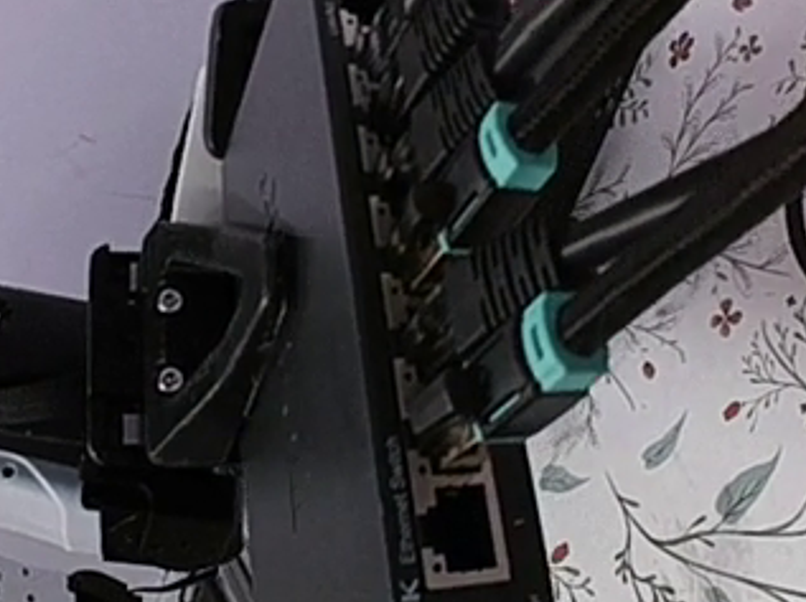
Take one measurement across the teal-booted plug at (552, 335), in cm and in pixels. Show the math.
Physical size ≈ 1.2 cm
Edges: (533, 303), (584, 390)
Size in the image = √((584 - 533)² + (390 - 303)²) = 101 px
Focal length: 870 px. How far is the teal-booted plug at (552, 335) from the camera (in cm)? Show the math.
Depth = focal length · physical size / size in the image = 870 · 1.2 / 101 = 10.3 cm
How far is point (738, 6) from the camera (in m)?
0.338
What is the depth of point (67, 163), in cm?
72.0
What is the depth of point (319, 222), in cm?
15.5
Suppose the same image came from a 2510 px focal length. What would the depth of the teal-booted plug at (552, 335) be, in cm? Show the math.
Depth = focal length · physical size / size in the image = 2510 · 1.2 / 101 = 29.8 cm
